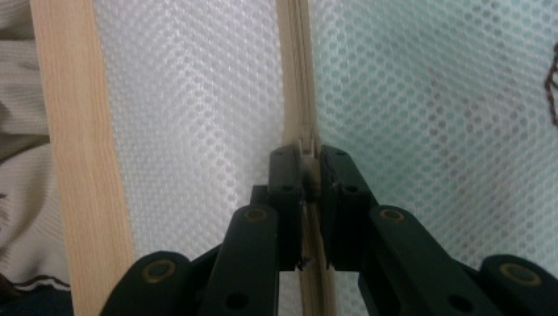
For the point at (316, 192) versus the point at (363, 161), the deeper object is the point at (363, 161).
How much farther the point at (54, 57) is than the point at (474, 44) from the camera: 0.031 m.
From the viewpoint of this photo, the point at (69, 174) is 0.150 m away.
